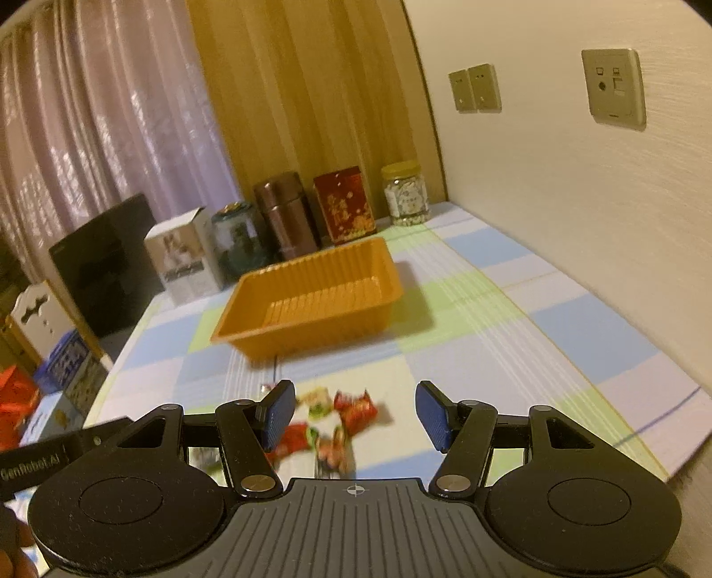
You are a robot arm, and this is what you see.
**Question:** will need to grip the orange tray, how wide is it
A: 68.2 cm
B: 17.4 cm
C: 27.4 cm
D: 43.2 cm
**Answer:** C

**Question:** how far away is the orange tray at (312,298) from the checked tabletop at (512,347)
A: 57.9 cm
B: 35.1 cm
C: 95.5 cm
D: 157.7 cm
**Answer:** B

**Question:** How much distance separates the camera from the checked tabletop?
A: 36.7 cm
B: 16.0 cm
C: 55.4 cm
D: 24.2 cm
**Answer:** A

